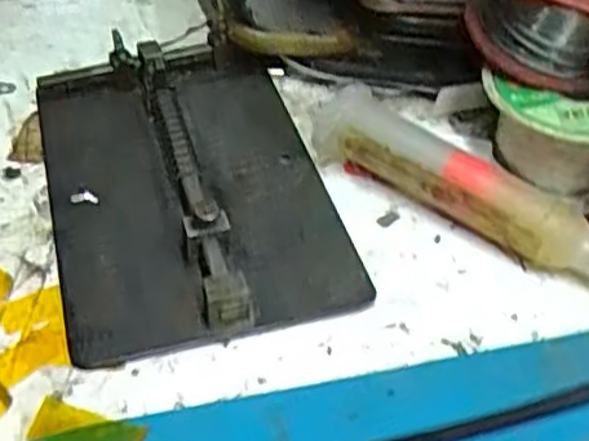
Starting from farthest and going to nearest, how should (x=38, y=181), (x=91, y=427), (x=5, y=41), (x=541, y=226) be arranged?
(x=5, y=41)
(x=38, y=181)
(x=541, y=226)
(x=91, y=427)

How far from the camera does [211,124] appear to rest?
9.84 inches

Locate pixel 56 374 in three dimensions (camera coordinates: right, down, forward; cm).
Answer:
(-5.7, 3.7, 18.5)

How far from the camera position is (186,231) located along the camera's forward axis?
0.672ft

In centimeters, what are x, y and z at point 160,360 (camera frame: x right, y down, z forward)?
(-3.3, 3.4, 19.1)

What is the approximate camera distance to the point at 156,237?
0.708ft

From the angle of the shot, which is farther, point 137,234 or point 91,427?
point 137,234

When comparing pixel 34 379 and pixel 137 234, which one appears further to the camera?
pixel 137 234

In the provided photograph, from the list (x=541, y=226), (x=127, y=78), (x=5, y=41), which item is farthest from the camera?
(x=5, y=41)

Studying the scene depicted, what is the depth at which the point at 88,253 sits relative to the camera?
0.696 feet

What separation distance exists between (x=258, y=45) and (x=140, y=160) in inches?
2.41

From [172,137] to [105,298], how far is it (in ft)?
0.20

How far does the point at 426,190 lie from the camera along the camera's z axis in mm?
221

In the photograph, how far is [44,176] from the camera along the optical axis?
234 millimetres

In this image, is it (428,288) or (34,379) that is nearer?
(34,379)

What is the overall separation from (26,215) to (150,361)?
0.06 metres

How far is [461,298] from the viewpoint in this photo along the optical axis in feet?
0.70

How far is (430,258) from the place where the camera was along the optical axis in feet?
0.72

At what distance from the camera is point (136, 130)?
0.24 meters

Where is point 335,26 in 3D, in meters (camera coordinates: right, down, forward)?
(0.014, -0.065, 0.261)

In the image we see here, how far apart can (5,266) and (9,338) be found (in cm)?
2.4

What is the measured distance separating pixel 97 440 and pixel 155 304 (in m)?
0.04

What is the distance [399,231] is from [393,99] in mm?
64
